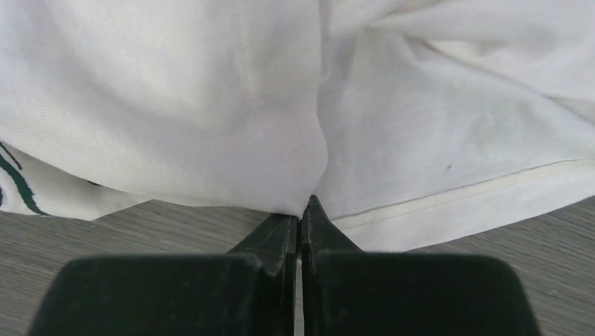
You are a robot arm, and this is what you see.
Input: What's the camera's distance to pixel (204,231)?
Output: 16.5 cm from the camera.
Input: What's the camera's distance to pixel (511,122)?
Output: 14.4 cm from the camera.
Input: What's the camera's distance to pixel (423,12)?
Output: 12.0 cm from the camera.
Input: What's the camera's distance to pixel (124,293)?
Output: 3.3 cm from the camera.
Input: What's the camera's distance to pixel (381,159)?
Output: 15.3 cm from the camera.
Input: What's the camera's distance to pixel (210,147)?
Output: 11.4 cm from the camera.
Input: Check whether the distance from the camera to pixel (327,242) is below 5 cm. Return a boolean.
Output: false
